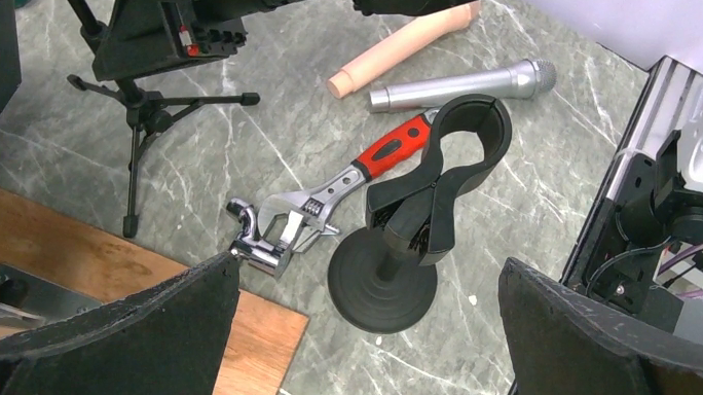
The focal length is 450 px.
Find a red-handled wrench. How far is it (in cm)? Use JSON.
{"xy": [342, 183], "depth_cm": 47.4}
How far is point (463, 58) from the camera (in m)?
0.577
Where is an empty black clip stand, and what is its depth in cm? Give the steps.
Pixel: (435, 188)
Endpoints: (371, 185), (453, 225)
Size in pixels = sqrt((453 - 371)^2 + (225 - 185)^2) = 91 px
True size ≈ 4.7 cm
Distance from the camera = focal length * true size / size in pixels = 450 * 4.7 / 91 = 23.2 cm
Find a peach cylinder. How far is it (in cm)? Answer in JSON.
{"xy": [404, 49], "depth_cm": 54.0}
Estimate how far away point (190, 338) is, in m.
0.112
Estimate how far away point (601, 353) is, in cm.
7.9
